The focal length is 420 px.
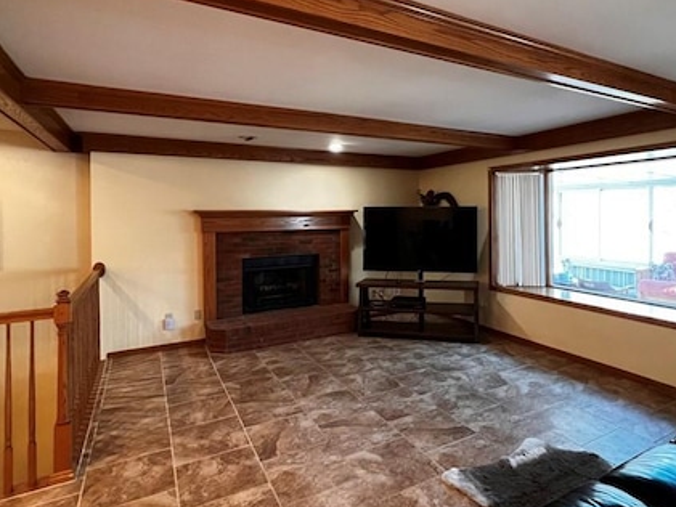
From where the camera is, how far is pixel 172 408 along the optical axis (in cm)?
354

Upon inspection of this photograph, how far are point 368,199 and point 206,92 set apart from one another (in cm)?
328

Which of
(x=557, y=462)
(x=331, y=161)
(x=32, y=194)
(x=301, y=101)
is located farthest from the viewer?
(x=331, y=161)

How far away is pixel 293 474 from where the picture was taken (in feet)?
8.45

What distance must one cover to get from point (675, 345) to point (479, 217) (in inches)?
98.0

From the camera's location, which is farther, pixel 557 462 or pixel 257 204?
pixel 257 204

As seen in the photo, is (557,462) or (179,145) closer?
(557,462)

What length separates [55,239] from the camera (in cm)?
473

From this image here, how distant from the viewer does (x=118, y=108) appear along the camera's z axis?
118 inches

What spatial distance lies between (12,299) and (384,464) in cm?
411

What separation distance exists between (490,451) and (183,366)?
305 centimetres

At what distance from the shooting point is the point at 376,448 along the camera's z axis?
9.08 ft

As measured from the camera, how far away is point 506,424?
2969 millimetres

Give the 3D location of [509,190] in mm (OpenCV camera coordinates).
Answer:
(2092, -778, 4807)

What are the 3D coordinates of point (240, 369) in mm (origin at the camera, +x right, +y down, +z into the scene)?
(-905, 1092, 4303)

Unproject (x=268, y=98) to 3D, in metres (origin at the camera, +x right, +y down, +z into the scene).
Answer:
(-0.50, -1.17, 3.11)

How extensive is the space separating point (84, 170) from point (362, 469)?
4224 millimetres

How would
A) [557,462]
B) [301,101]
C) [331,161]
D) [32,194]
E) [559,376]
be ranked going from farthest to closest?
[331,161] > [32,194] > [559,376] > [301,101] > [557,462]

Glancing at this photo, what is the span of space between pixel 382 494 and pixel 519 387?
1815mm

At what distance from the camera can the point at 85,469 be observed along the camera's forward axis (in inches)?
109

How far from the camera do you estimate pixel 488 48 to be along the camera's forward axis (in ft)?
5.94

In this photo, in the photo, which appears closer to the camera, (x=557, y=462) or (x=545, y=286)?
(x=557, y=462)

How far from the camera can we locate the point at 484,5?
63.0 inches
